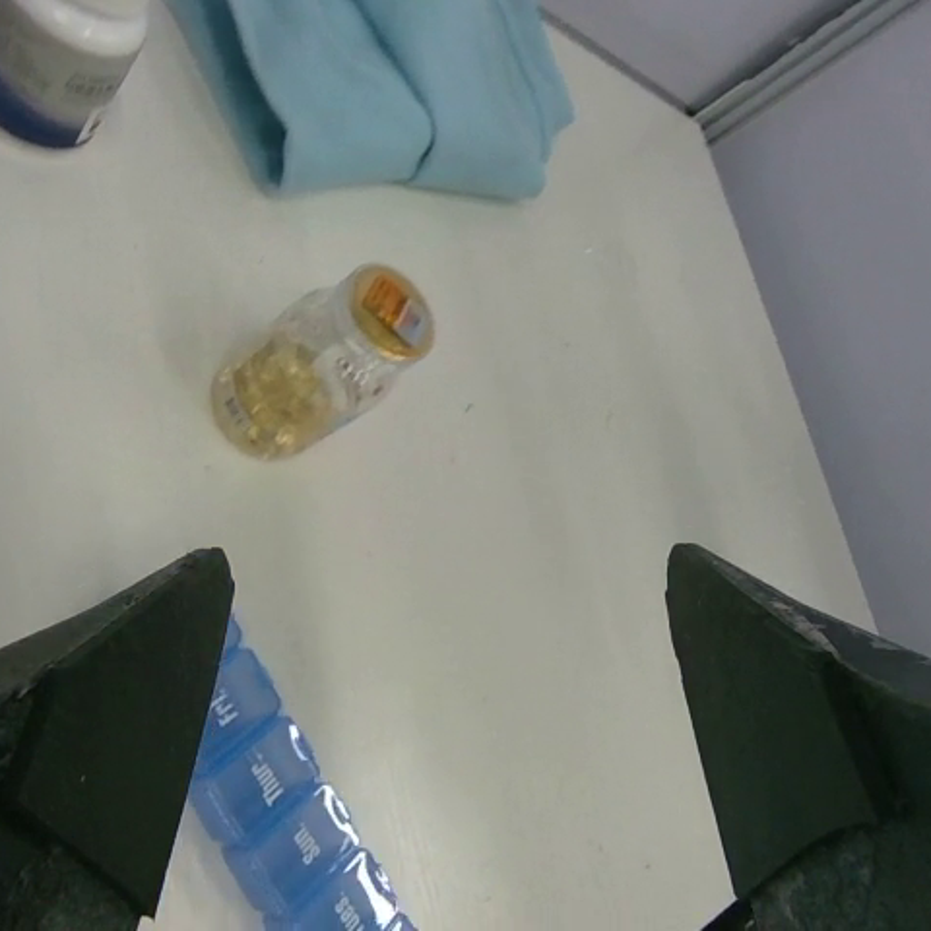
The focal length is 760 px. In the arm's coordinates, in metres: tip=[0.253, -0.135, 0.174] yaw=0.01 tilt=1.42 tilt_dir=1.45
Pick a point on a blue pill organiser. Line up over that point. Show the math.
Blue pill organiser: pixel (264, 803)
Going straight down, the gripper lands at: (132, 692)
Gap right in the image ~ 0.043 m
Gap up in the image ~ -0.034 m
Image right, in the arm's axes = (cos(yaw), sin(yaw)) = (cos(0.01), sin(0.01)) = (1.000, 0.010)
Image up, in the arm's axes = (-sin(yaw), cos(yaw)) = (-0.010, 1.000)
Move = gap right * image right + gap up * image up = 0.043 * (1.000, 0.010) + (-0.034) * (-0.010, 1.000) = (0.043, -0.034) m
New position = tip + move = (0.253, -0.135) + (0.043, -0.034) = (0.296, -0.169) m
Distance to move = sqrt(0.043**2 + (-0.034)**2) = 0.055 m
Lined up already (within 0.02 m)? 0.055 >= 0.02, so no
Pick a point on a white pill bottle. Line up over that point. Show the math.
White pill bottle: pixel (45, 63)
Going straight down, the gripper lands at: (132, 692)
Gap right in the image ~ -0.090 m
Gap up in the image ~ 0.199 m
Image right, in the arm's axes = (cos(yaw), sin(yaw)) = (cos(0.01), sin(0.01)) = (1.000, 0.010)
Image up, in the arm's axes = (-sin(yaw), cos(yaw)) = (-0.010, 1.000)
Move = gap right * image right + gap up * image up = -0.090 * (1.000, 0.010) + 0.199 * (-0.010, 1.000) = (-0.092, 0.198) m
New position = tip + move = (0.253, -0.135) + (-0.092, 0.198) = (0.161, 0.063) m
Distance to move = sqrt((-0.092)**2 + 0.198**2) = 0.218 m
Lined up already (within 0.02 m)? 0.218 >= 0.02, so no
